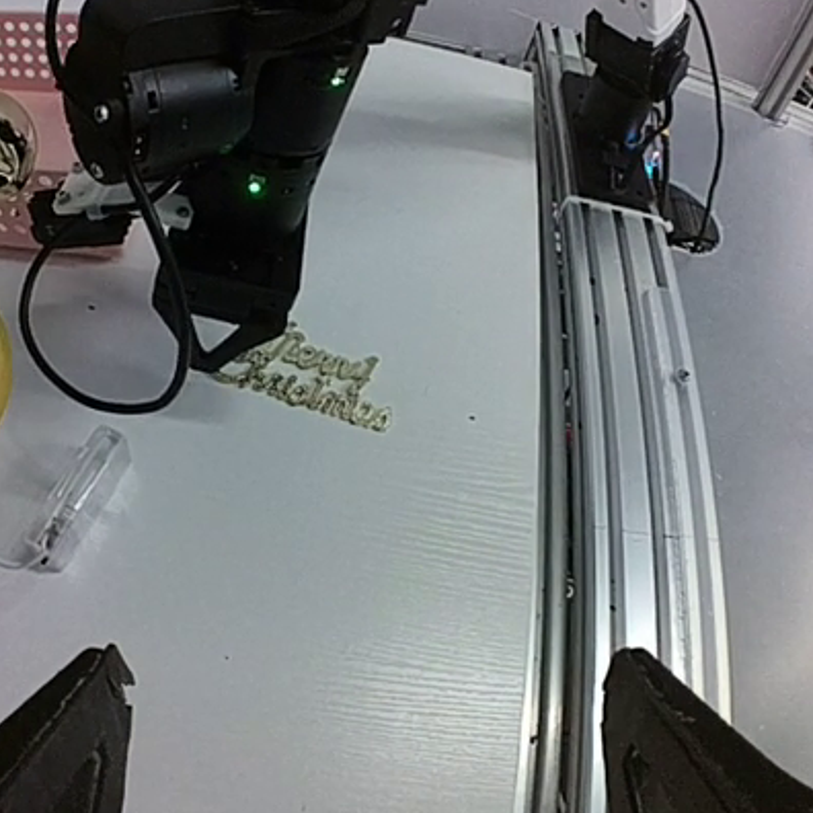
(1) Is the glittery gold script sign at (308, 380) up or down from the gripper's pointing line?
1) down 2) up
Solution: 1
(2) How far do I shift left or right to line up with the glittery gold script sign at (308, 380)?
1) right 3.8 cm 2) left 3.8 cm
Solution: 2
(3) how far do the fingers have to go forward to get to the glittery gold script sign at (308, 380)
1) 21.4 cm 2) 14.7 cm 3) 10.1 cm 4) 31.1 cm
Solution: 4
